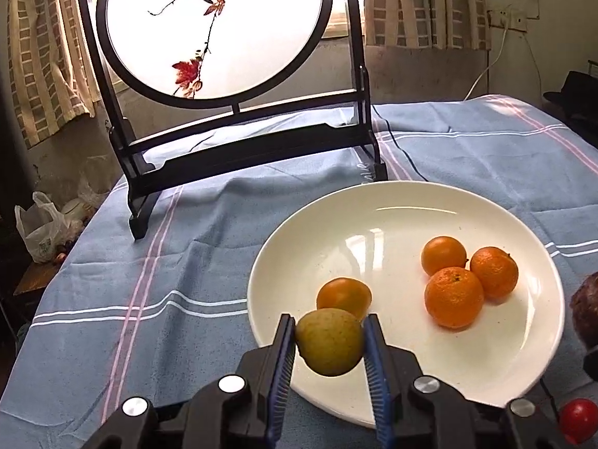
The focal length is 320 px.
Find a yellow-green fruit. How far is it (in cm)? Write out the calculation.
Position in the image: (330, 339)
Opposite edges: (323, 308), (338, 375)
Size in pixels = sqrt((338 - 323)^2 + (375 - 308)^2) = 69 px
Physical size: about 2.5 cm
Depth = focal length * physical size / size in pixels = 320 * 2.5 / 69 = 11.6 cm
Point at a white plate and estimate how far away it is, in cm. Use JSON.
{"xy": [368, 233], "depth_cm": 31.6}
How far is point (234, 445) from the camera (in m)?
0.07
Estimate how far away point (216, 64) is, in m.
0.34
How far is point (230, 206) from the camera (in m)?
0.39
